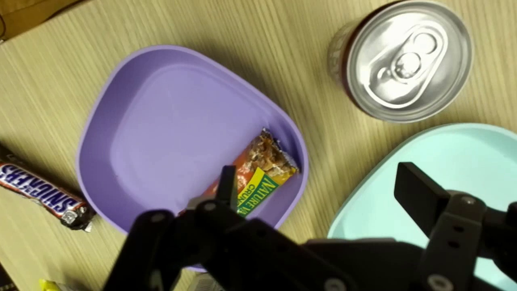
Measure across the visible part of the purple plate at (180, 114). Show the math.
Physical size ~ 18.7 cm
Opposite edges: (81, 141), (300, 134)
Size in the image = sqrt((300 - 81)**2 + (141 - 134)**2) = 219 px
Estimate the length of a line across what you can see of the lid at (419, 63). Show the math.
Physical size ~ 5.3 cm
Opposite edges: (351, 49), (467, 73)
Size in the image = sqrt((467 - 351)**2 + (73 - 49)**2) = 118 px
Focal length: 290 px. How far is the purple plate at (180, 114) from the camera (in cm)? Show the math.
Distance from the camera = focal length * physical size / size in the image = 290 * 18.7 / 219 = 24.8 cm
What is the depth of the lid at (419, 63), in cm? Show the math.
Distance from the camera = focal length * physical size / size in the image = 290 * 5.3 / 118 = 13.0 cm
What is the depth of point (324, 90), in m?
0.244
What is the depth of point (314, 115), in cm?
25.1
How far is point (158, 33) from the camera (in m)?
0.247
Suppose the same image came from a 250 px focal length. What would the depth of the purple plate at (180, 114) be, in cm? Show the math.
Distance from the camera = focal length * physical size / size in the image = 250 * 18.7 / 219 = 21.3 cm
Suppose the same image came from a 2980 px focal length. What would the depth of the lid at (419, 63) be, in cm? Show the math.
Distance from the camera = focal length * physical size / size in the image = 2980 * 5.3 / 118 = 133.8 cm
